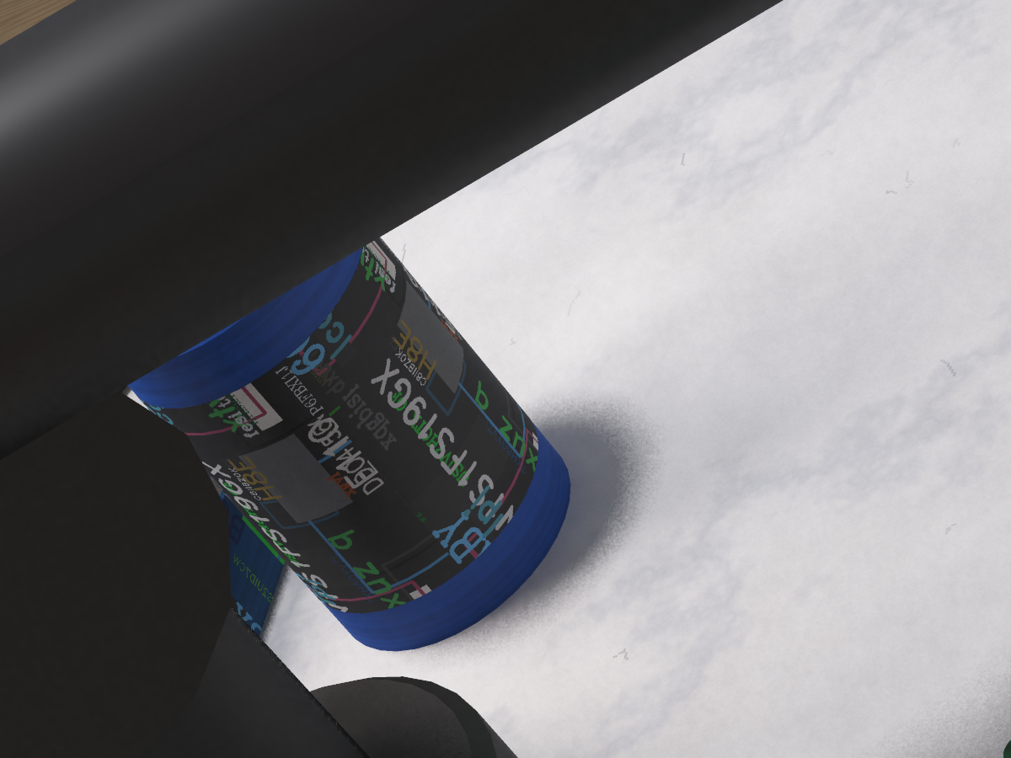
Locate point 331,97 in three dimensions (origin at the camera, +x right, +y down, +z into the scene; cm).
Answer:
(-3.2, -5.2, 78.3)

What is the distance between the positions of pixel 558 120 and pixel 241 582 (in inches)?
11.87

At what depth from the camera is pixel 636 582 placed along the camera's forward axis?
1.007 metres

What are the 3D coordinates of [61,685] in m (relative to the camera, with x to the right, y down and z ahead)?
(-0.089, 0.062, 0.854)

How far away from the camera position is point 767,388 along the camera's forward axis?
103.1cm

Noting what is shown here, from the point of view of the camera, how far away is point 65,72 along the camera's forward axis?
0.790 m

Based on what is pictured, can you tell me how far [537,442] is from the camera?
3.419 feet

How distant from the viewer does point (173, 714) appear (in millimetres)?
869

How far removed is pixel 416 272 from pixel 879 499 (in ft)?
0.724

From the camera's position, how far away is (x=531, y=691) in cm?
100.1

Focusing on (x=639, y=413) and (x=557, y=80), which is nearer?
(x=557, y=80)

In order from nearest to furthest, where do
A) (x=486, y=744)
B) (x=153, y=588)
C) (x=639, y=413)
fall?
(x=153, y=588)
(x=486, y=744)
(x=639, y=413)

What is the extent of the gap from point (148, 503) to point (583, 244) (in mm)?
290

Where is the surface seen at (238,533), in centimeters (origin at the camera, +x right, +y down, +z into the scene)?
(-6.8, 3.9, 108.3)

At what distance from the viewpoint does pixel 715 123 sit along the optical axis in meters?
1.125

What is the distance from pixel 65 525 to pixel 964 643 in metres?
0.206

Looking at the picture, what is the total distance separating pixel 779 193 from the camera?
1086 millimetres

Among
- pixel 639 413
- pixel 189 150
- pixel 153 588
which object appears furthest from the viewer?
pixel 639 413

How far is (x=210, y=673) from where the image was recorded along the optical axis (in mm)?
894

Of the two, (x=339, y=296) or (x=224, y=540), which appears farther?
(x=339, y=296)

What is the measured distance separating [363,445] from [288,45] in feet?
0.758

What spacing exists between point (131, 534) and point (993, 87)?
307 mm

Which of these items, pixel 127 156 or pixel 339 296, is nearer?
pixel 127 156
